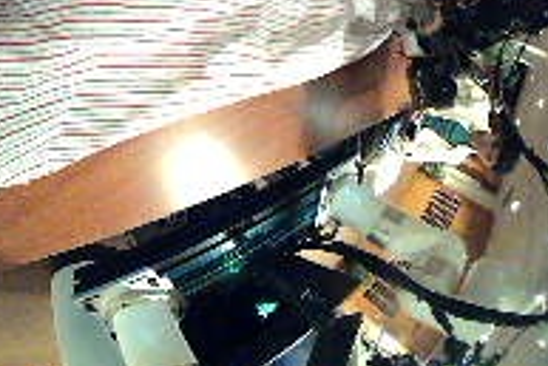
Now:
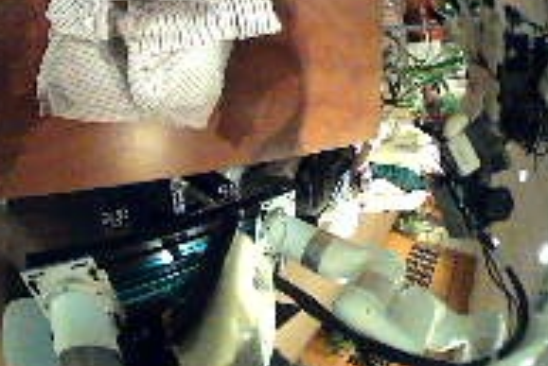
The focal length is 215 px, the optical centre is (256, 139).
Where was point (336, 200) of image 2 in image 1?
[384, 149]
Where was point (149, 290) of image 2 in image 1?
[212, 277]
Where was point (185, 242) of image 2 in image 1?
[252, 227]
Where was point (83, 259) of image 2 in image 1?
[140, 273]
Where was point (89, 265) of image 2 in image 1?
[147, 276]
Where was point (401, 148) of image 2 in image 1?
[457, 100]
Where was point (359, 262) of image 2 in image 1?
[429, 246]
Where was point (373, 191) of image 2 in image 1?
[419, 141]
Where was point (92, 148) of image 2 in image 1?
[134, 177]
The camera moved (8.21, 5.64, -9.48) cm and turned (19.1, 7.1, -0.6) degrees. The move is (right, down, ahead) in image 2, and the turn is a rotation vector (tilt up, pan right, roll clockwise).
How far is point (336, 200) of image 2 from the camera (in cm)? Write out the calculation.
Same point in image 1: (384, 149)
Lens distortion: too large to triangulate
Depth by eye ≈ 98.0 cm
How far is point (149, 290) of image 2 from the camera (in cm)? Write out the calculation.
Same point in image 1: (212, 277)
Lens distortion: too large to triangulate
Depth by eye ≈ 31.8 cm
